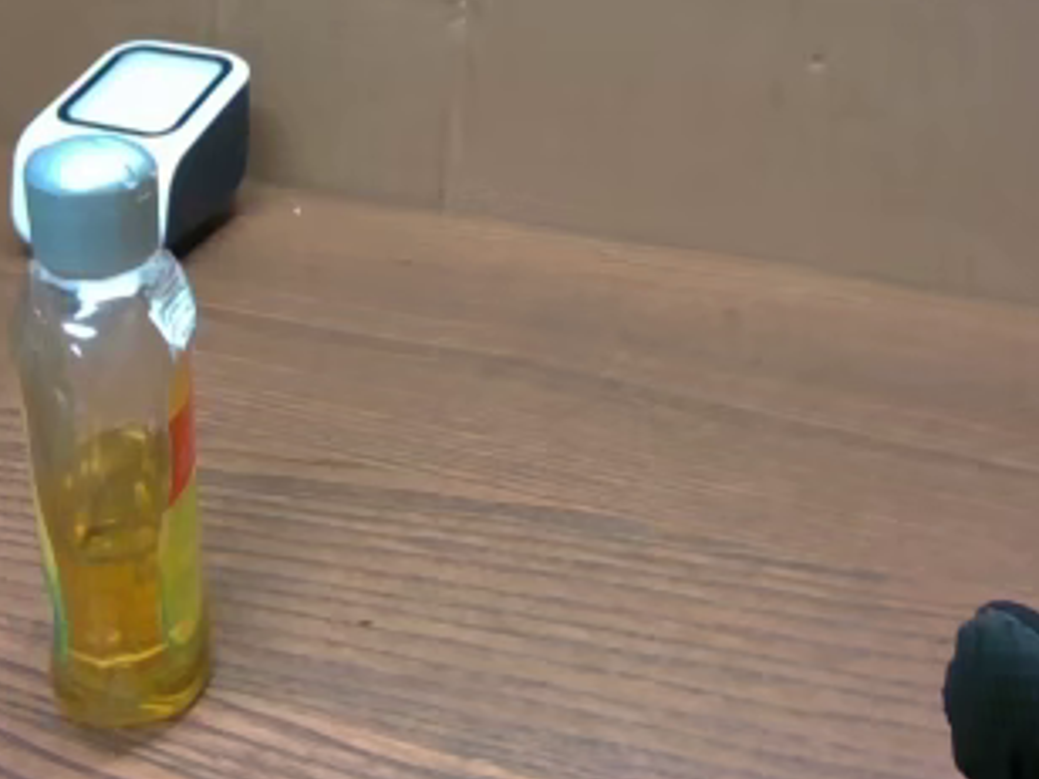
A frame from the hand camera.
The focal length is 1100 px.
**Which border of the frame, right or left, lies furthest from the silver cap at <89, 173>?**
right

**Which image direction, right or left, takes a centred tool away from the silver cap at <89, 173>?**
right

